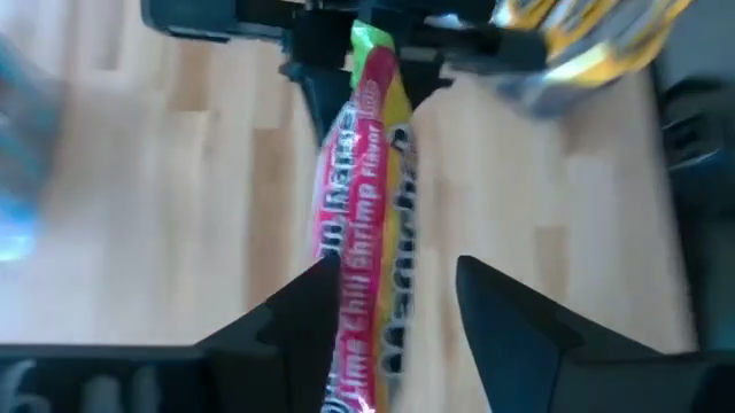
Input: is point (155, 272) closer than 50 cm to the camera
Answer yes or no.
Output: Yes
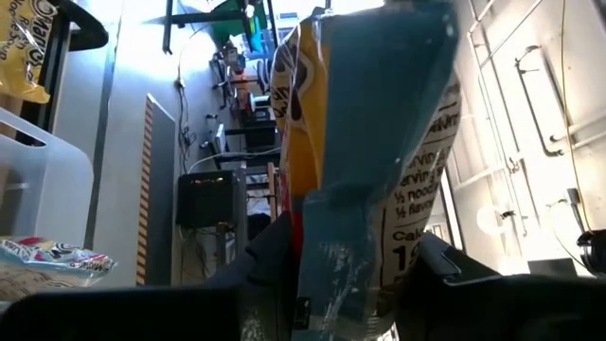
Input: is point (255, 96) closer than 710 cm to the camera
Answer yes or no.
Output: Yes
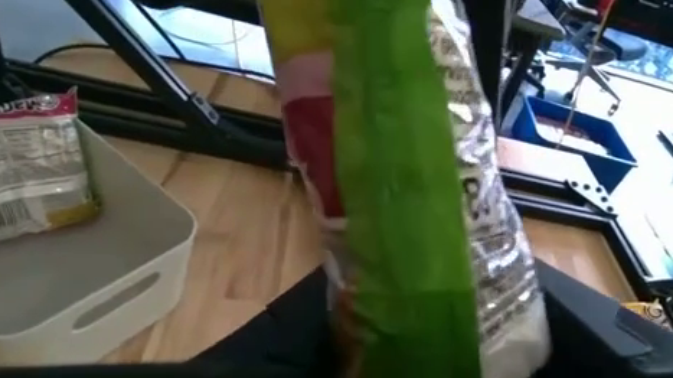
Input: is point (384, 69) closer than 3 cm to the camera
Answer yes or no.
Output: No
